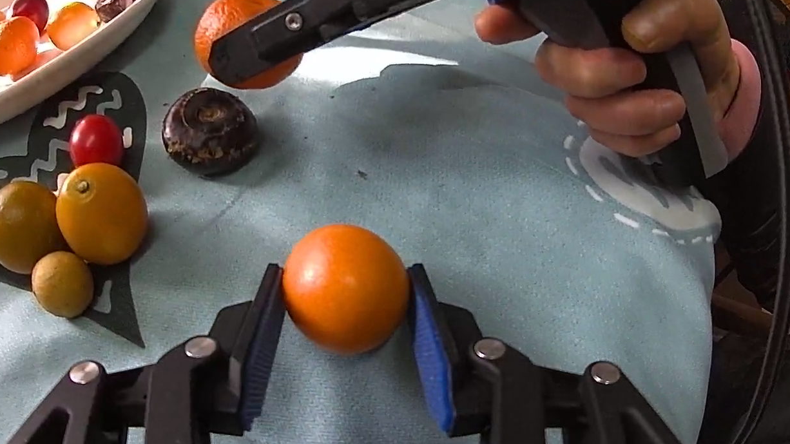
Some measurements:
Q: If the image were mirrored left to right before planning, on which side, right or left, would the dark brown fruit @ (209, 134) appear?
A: right
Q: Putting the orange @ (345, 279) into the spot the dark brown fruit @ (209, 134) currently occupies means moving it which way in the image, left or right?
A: left
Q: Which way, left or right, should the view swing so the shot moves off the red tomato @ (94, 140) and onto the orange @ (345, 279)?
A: right
